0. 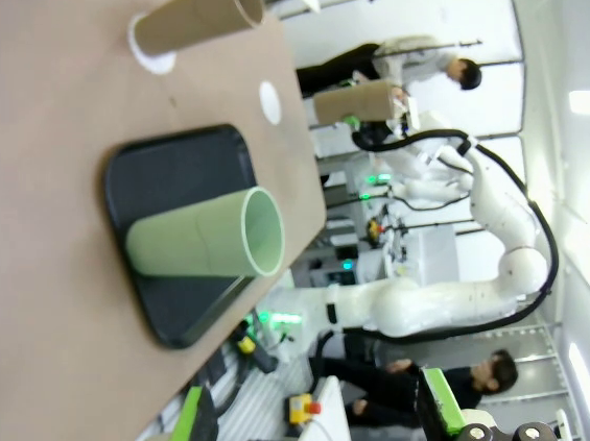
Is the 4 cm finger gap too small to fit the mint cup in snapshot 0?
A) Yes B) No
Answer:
A
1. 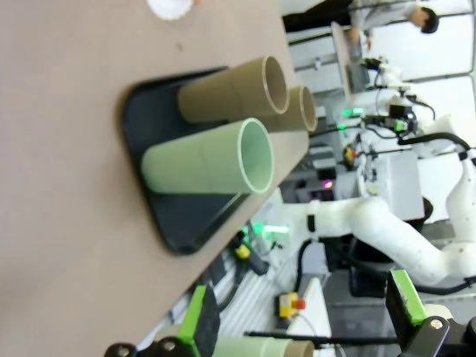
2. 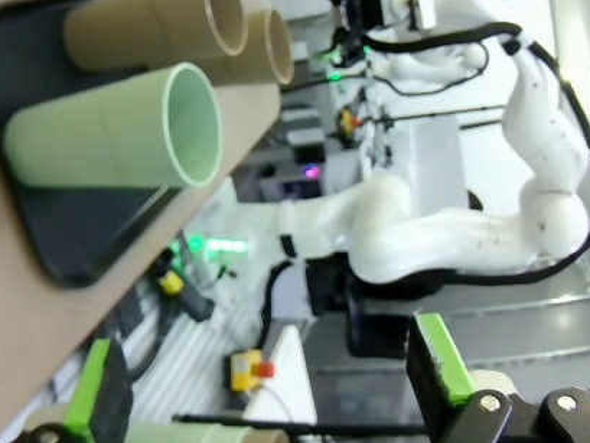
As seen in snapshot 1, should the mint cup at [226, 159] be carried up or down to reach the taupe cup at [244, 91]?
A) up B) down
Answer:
A
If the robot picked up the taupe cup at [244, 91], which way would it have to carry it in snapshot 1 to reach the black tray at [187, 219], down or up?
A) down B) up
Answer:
A
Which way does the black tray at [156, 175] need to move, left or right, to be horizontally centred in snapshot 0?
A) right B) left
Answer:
A
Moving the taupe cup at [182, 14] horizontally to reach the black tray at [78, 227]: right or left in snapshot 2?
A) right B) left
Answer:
B
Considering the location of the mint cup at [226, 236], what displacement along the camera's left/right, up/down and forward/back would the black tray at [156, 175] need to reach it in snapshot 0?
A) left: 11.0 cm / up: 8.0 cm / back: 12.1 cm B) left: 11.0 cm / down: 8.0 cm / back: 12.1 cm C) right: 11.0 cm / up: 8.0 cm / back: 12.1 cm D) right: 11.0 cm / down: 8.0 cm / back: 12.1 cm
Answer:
D
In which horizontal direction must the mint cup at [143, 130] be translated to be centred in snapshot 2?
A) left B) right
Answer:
B
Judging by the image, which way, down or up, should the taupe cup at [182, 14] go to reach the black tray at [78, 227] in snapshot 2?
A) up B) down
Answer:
B
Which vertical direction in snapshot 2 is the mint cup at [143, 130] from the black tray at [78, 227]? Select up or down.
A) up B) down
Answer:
A
